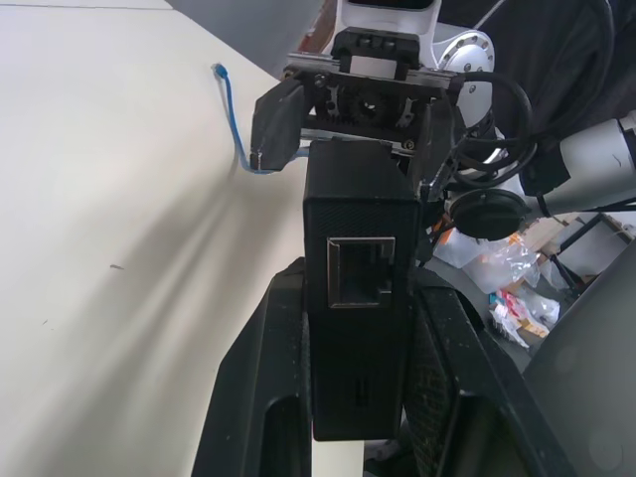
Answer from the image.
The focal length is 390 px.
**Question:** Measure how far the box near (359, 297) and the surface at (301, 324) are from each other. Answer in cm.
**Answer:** About 1.2 cm apart.

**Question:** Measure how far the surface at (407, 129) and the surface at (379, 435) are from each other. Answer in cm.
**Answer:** About 12.5 cm apart.

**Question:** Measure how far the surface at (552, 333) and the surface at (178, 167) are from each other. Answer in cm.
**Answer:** About 31.5 cm apart.

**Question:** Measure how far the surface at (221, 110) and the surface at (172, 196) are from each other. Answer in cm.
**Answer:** About 17.7 cm apart.

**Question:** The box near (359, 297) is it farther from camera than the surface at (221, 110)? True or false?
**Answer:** false

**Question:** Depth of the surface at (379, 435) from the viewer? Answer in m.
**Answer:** Roughly 0.085 m.

